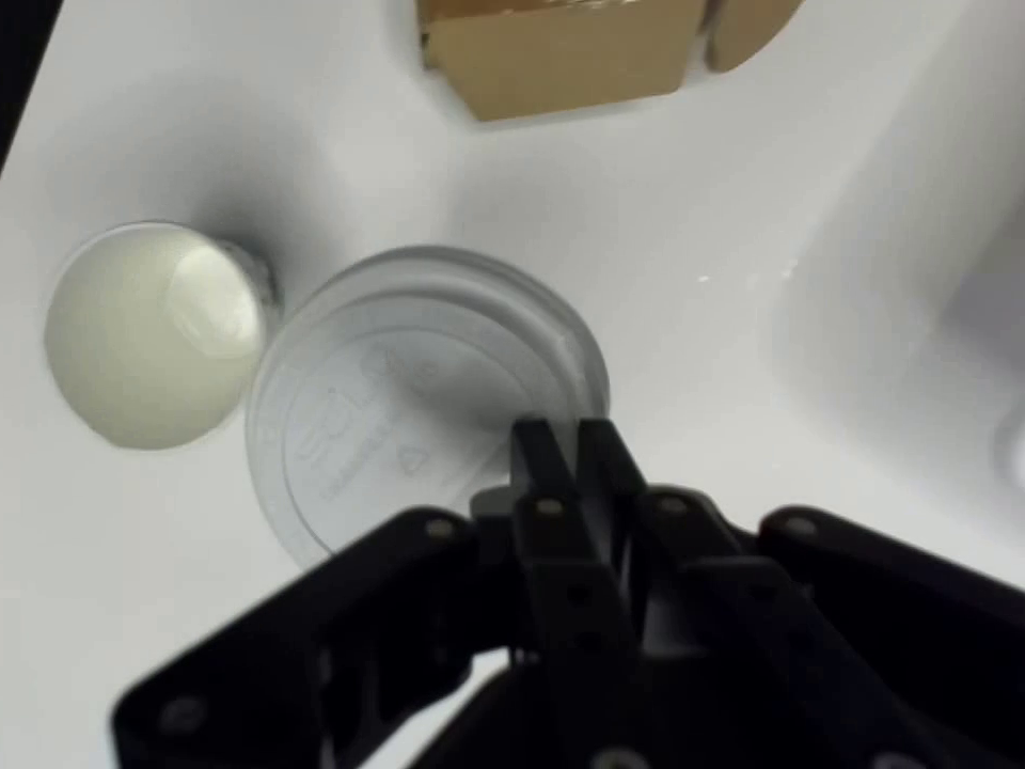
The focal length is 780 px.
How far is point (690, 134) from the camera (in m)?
0.381
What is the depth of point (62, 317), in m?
0.289
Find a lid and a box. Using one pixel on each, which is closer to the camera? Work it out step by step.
Lid: at (435, 348), depth ≈ 17.1 cm
Box: at (534, 57), depth ≈ 32.8 cm
Compare the depths: 17.1 < 32.8
Closer: lid
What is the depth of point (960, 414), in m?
0.412
